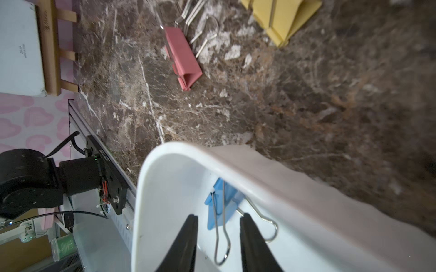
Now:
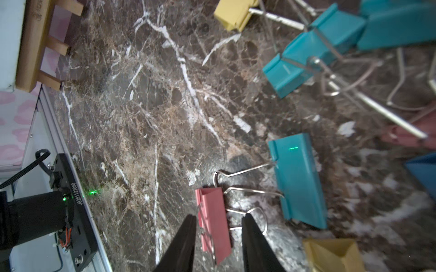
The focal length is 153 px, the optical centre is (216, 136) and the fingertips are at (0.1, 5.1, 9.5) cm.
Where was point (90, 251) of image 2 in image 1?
[121, 188]
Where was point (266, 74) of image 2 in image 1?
out of view
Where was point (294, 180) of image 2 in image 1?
out of view
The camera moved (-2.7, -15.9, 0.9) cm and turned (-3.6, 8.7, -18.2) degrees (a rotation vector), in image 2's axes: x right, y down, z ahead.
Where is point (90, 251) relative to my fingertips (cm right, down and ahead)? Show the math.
In image 1: (121, 188)
Lens distortion: small
Corrected for the turn = (121, 188) rotated by (3.6, -8.7, 18.2) degrees = (75, 144)
Parallax in y = 144 - 251 = -107 px
Pixels from centre = 144 - 136 = 8 px
Depth = (focal length * move down - pixels from centre * move ahead) / parallax = (153 * (-15.9) - 8 * 0.9) / (-107) = (-2432.7 - 7.2) / (-107) = -2439.9 / (-107) = 22.8 cm
Right of the camera ≈ -18.9 cm
Down from the camera ≈ 16.1 cm
From the fingertips = (right, down, depth) - fingertips = (-18.9, 16.1, 22.8) - (0.1, 5.1, 9.5) = (-19.0, 11.0, 13.3) cm
Between the fingers? no
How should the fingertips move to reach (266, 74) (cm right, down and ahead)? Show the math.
In image 1: out of view, so can't triangulate
Depth ≈ 11.2 cm
Right of the camera ≈ 3.7 cm
Down from the camera ≈ -4.3 cm
From the fingertips = (right, down, depth) - fingertips = (3.7, -4.3, 11.2) - (0.1, 5.1, 9.5) = (3.6, -9.4, 1.7) cm
Between the fingers? no
